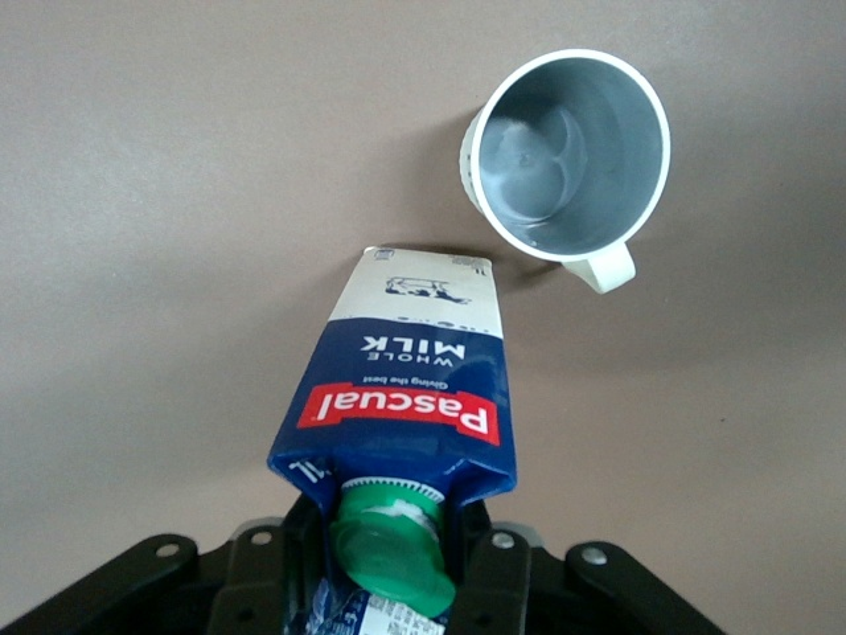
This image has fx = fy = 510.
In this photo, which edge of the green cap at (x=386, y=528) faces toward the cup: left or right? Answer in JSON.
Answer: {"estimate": "right"}
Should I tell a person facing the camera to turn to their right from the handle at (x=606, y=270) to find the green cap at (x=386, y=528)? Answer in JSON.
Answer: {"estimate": "yes"}
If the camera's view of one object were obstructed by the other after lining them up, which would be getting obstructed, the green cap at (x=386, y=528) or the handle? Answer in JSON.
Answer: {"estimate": "the handle"}
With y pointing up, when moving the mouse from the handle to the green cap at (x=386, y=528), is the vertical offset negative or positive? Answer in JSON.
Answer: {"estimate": "negative"}
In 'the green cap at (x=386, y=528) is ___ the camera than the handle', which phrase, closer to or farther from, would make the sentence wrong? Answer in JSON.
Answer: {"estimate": "farther from"}
